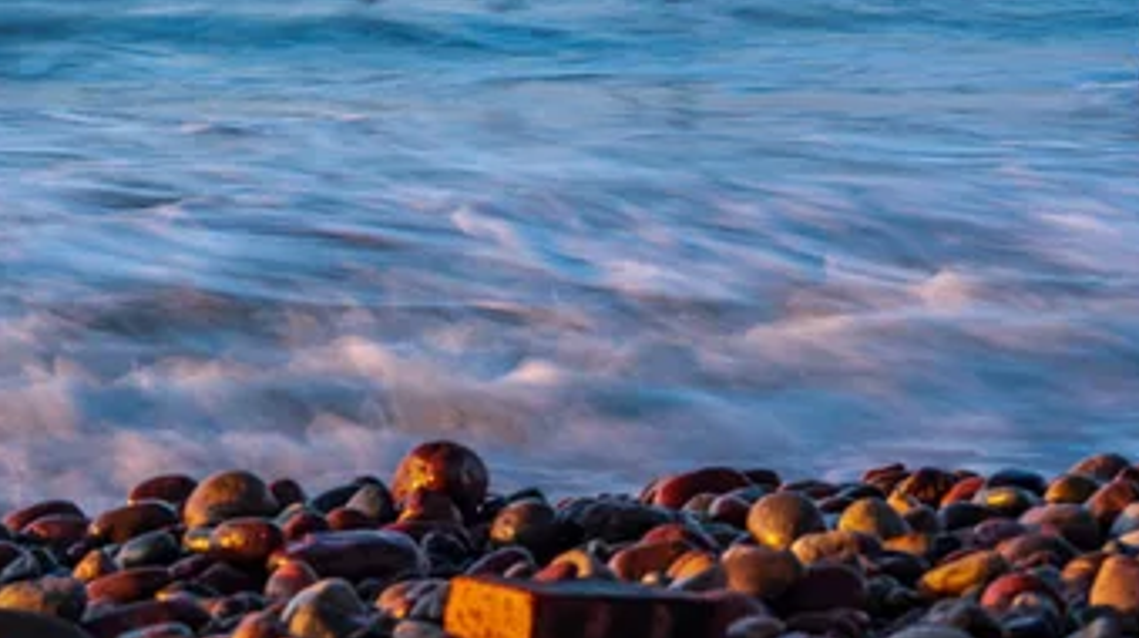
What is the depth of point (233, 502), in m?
3.81
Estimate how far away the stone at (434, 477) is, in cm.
389.1
